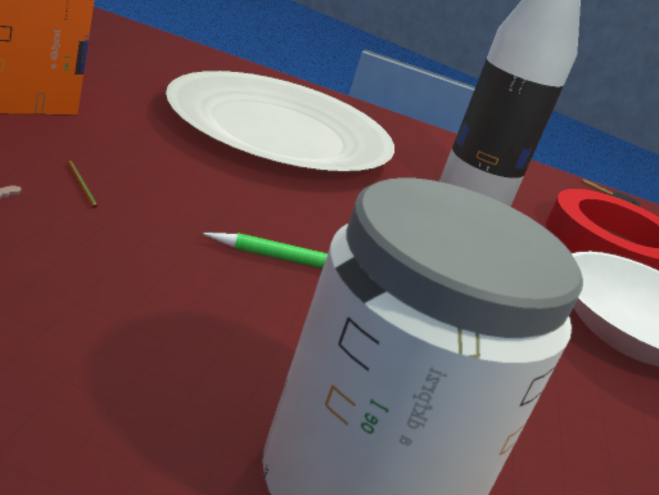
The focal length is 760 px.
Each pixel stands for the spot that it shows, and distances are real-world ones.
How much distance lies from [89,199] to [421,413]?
0.279 meters

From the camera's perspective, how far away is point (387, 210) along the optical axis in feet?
0.835

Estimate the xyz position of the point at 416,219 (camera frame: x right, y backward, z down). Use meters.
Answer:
(0.029, -0.255, -0.010)

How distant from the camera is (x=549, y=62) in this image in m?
0.529

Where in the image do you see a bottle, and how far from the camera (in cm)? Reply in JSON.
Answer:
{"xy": [527, 67], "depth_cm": 53.2}

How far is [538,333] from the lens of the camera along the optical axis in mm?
237

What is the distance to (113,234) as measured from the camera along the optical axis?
42.5 centimetres

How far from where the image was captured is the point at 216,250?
0.443 m

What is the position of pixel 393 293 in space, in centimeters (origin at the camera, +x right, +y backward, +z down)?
(2.0, -23.4, 1.4)

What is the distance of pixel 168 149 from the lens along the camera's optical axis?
21.36 inches

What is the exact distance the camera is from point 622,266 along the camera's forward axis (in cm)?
53.2

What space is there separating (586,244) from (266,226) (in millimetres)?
251

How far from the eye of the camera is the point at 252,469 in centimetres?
30.7

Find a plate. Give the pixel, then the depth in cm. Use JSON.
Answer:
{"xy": [280, 121], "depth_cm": 64.5}
